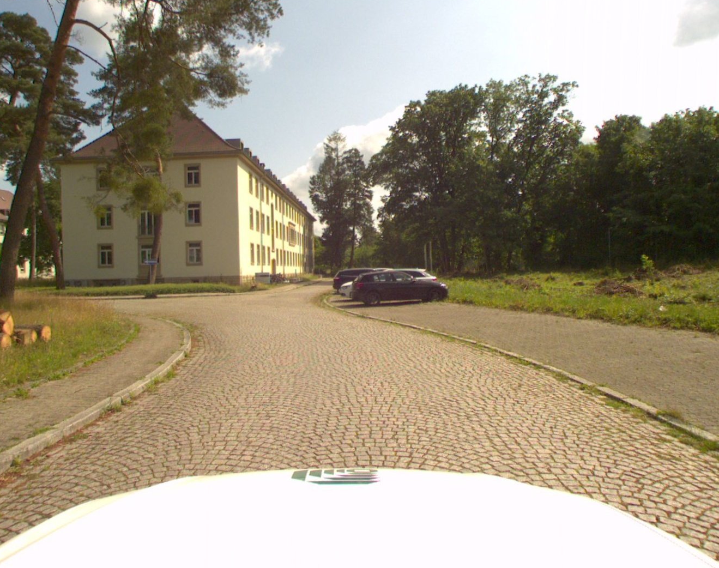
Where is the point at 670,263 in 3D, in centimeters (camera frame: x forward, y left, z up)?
(5137, -2881, 194)

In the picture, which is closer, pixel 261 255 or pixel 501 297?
pixel 501 297

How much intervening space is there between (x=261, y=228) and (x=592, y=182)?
43871mm

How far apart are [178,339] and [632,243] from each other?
5878cm

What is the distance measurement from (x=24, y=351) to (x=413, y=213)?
198ft

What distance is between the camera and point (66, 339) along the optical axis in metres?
9.80

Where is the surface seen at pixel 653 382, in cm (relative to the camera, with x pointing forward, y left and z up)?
(722, -381, -127)

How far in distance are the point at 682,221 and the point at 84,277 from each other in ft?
190

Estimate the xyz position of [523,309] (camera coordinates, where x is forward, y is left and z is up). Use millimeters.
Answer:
(18126, -5416, -847)

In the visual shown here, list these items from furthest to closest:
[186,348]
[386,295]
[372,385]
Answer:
[386,295] → [186,348] → [372,385]

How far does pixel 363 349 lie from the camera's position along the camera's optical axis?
32.6ft

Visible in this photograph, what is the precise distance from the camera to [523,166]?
6561cm

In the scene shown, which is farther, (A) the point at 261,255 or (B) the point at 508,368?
(A) the point at 261,255

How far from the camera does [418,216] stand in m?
70.7

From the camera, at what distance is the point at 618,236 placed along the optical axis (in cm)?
6289

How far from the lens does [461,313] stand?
1770cm

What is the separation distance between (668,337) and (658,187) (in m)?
51.1

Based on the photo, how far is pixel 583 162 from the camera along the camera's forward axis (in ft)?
216

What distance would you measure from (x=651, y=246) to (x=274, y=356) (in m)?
57.0

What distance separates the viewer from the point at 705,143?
169 ft

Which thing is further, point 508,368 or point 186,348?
point 186,348

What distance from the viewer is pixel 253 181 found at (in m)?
53.3

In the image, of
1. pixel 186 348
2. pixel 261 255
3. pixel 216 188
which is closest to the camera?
pixel 186 348
